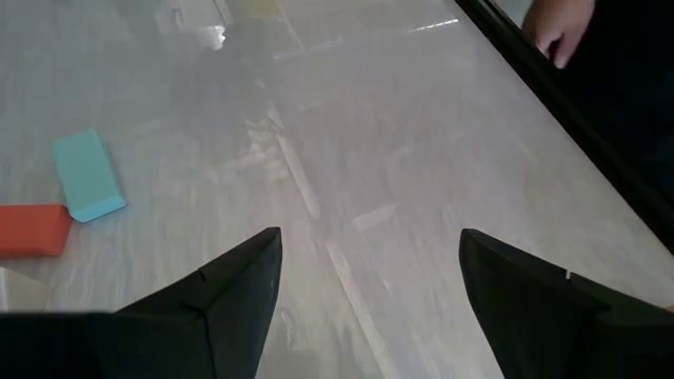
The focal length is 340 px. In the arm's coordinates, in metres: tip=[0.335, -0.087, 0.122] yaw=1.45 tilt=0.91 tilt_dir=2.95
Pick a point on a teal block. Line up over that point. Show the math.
Teal block: at (95, 198)
Where the gripper would land: (334, 321)
Gap right in the image: about -0.158 m
Gap up in the image: about 0.068 m
Image right, in the arm's axes = (cos(yaw), sin(yaw)) = (cos(1.45), sin(1.45)) = (0.121, 0.993)
Image up, in the arm's axes = (-sin(yaw), cos(yaw)) = (-0.993, 0.121)
Move = gap right * image right + gap up * image up = -0.158 * (0.121, 0.993) + 0.068 * (-0.993, 0.121) = (-0.087, -0.149) m
New position = tip + move = (0.335, -0.087) + (-0.087, -0.149) = (0.248, -0.236) m
Length of the move = sqrt((-0.087)^2 + (-0.149)^2) = 0.173 m
Lined up already (within 0.02 m)? 0.173 >= 0.02, so no
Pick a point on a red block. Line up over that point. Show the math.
Red block: at (34, 224)
Where the gripper would land: (334, 321)
Gap right in the image: about -0.186 m
Gap up in the image: about 0.048 m
Image right, in the arm's axes = (cos(yaw), sin(yaw)) = (cos(1.45), sin(1.45)) = (0.121, 0.993)
Image up, in the arm's axes = (-sin(yaw), cos(yaw)) = (-0.993, 0.121)
Move = gap right * image right + gap up * image up = -0.186 * (0.121, 0.993) + 0.048 * (-0.993, 0.121) = (-0.070, -0.179) m
New position = tip + move = (0.335, -0.087) + (-0.070, -0.179) = (0.265, -0.266) m
Length of the move = sqrt((-0.070)^2 + (-0.179)^2) = 0.192 m
Lined up already (within 0.02 m)? 0.192 >= 0.02, so no
